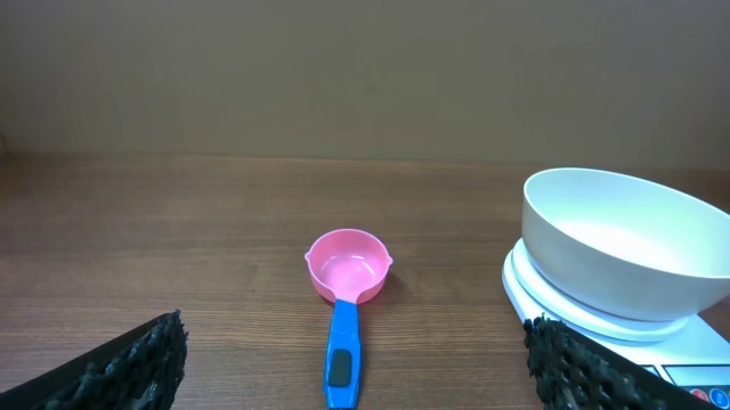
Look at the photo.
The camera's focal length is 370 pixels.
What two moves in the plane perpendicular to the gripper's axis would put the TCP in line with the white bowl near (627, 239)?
right by 0.256 metres and down by 0.114 metres

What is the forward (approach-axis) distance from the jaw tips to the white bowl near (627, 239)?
0.236 metres

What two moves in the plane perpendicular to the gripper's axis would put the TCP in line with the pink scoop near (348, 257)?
left by 0.017 metres and down by 0.136 metres

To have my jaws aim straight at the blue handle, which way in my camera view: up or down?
down

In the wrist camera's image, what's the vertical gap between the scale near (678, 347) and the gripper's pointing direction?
down by 0.150 metres

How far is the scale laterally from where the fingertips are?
right by 0.241 metres

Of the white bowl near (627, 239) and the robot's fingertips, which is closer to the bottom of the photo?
the robot's fingertips

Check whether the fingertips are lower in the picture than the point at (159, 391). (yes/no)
no

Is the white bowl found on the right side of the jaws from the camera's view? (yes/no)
yes

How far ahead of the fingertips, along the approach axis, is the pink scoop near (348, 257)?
0.238 metres

